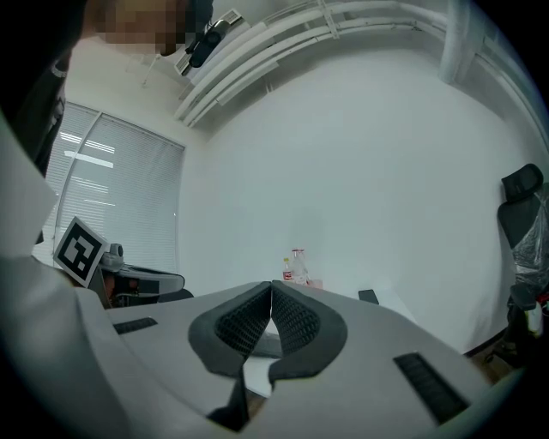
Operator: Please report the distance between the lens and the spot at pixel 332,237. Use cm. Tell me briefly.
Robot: Somewhere near 66.9 cm.
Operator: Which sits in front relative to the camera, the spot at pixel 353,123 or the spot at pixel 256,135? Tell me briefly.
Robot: The spot at pixel 353,123 is nearer.
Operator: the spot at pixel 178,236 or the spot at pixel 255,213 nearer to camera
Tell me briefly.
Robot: The spot at pixel 255,213 is in front.
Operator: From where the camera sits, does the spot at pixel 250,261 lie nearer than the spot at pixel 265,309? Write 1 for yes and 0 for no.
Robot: 0
